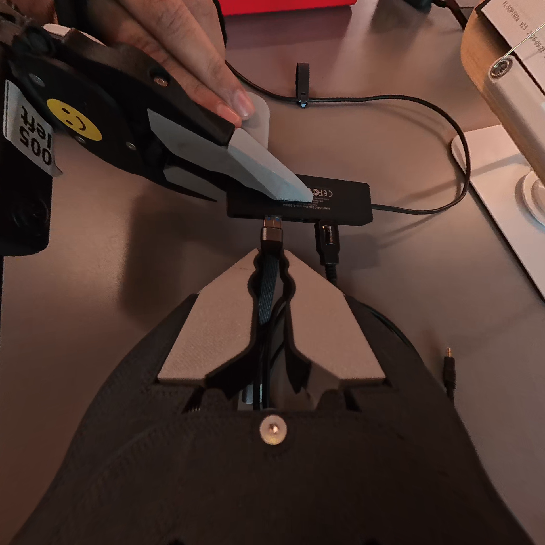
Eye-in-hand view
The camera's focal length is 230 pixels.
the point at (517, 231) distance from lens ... 241 millimetres.
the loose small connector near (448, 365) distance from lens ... 189 millimetres.
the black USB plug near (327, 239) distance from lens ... 160 millimetres.
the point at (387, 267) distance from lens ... 218 millimetres.
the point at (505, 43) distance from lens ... 179 millimetres.
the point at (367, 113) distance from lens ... 271 millimetres.
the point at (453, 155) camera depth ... 262 millimetres.
